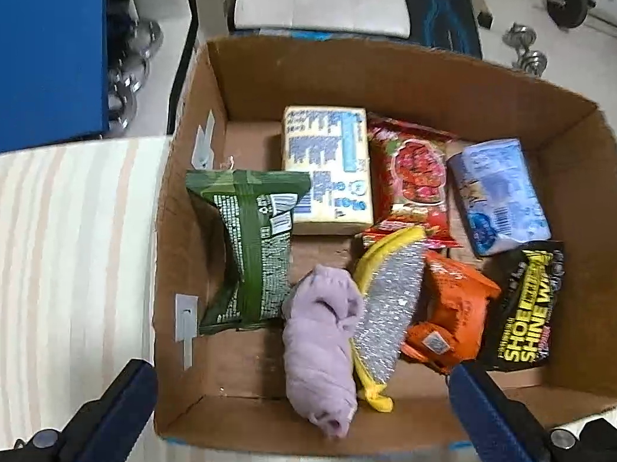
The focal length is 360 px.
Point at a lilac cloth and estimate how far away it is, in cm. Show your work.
Pixel: (323, 310)
Edge pixels: (314, 424), (325, 266)
Size in pixels = √((325 − 314)² + (424 − 266)²) = 158 px
Physical size ≈ 10.3 cm
Depth = focal length × physical size ÷ size in pixels = 360 × 10.3 ÷ 158 = 23.5 cm
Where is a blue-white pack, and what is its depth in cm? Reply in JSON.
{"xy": [504, 211], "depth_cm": 28.1}
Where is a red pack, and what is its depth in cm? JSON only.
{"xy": [409, 155], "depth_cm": 29.0}
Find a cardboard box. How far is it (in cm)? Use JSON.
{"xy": [228, 401], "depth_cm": 26.2}
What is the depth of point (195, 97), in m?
0.22
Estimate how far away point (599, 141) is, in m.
0.24
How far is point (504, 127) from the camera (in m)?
0.30
